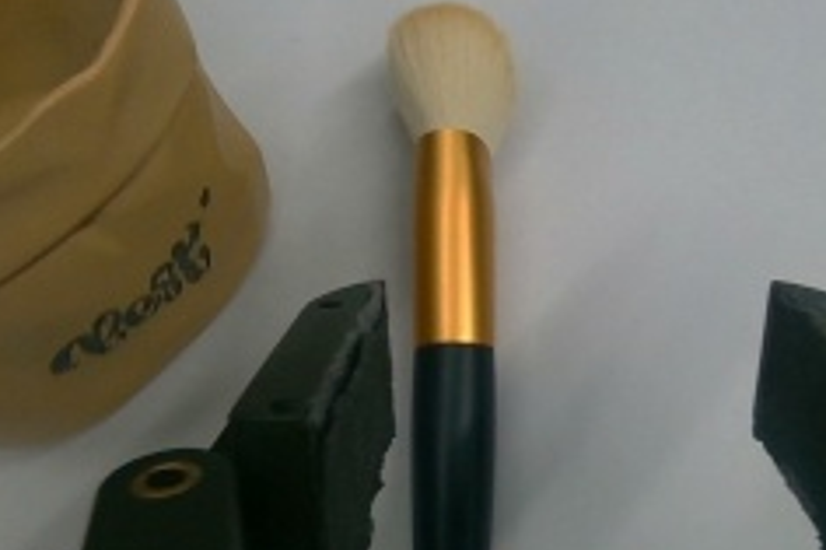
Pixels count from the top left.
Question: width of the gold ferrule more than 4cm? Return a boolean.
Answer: false

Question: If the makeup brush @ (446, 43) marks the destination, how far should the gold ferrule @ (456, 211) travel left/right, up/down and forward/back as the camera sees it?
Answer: left by 0.3cm, up by 4.0cm and forward by 1.1cm

